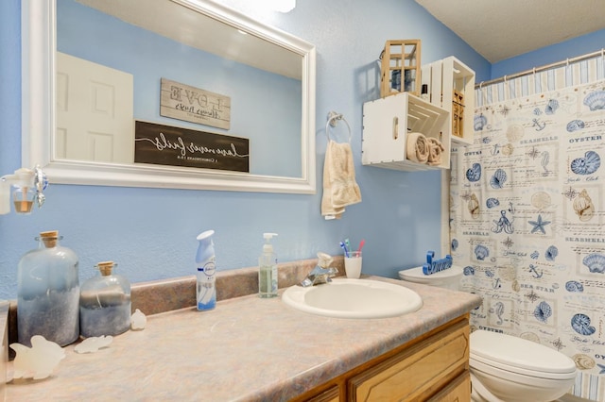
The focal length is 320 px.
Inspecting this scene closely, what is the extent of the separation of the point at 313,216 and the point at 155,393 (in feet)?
2.97

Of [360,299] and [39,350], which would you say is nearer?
[39,350]

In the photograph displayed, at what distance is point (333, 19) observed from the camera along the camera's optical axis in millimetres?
1417

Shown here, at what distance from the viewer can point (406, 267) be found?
5.90ft

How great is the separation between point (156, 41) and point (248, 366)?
883 millimetres

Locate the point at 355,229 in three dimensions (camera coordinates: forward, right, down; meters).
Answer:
(1.50, 0.25, 0.13)

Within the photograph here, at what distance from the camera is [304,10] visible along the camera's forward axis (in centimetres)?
130

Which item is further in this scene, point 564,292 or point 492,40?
point 492,40

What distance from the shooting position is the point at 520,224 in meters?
1.90

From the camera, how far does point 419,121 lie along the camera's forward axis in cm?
170

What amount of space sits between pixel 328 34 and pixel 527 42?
1899 millimetres

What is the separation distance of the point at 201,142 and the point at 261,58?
404 mm

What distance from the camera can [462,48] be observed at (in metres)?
2.34

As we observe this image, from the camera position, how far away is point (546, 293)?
5.94 feet

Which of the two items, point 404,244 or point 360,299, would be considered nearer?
point 360,299

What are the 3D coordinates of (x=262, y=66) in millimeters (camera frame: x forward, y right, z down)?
(1159, -144, -484)

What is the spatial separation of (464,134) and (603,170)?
67 centimetres

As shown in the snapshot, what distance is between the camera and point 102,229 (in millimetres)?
812

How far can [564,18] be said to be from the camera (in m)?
2.07

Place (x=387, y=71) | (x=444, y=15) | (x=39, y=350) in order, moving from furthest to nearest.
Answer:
1. (x=444, y=15)
2. (x=387, y=71)
3. (x=39, y=350)

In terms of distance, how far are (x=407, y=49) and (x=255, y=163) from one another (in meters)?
1.07

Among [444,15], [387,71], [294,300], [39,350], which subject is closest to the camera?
[39,350]

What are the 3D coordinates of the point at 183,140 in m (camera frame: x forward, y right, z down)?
(0.96, -0.35, -0.18)
